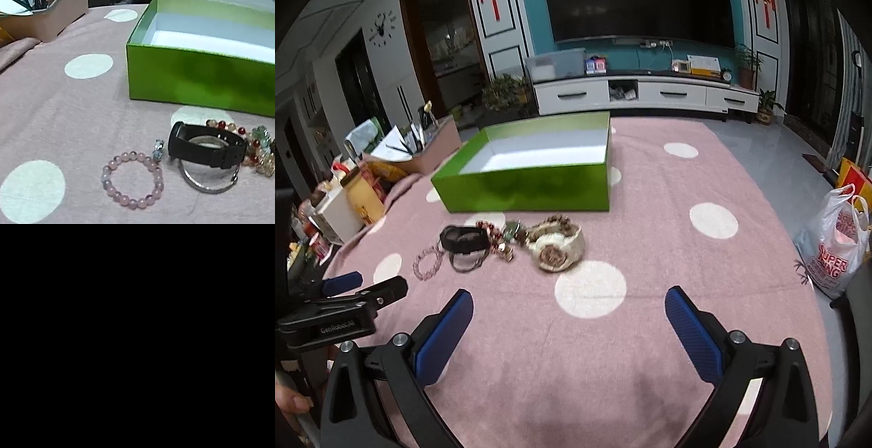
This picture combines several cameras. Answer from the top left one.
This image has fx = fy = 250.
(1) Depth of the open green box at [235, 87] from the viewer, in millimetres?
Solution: Somewhere near 257 mm.
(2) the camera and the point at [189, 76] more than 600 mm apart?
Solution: no
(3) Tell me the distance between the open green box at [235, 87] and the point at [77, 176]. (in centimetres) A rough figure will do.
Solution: That's roughly 19 cm.
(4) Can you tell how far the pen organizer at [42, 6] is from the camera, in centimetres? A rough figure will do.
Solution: Around 43 cm.
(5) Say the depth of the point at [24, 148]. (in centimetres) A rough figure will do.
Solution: It's 25 cm away.
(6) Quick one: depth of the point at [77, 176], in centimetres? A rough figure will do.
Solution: Around 22 cm.
